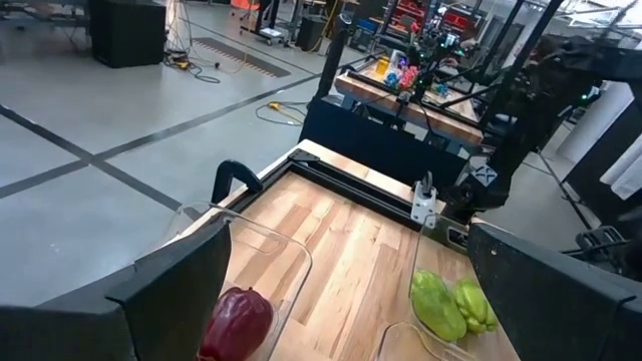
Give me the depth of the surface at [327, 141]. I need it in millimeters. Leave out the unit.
1727
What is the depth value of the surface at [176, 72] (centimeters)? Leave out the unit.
328.1
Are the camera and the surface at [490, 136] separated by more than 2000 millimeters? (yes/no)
no
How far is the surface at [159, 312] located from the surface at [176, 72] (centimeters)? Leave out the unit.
370.9
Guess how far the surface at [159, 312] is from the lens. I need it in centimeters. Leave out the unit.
7.0
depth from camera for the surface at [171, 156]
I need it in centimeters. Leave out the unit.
210.2
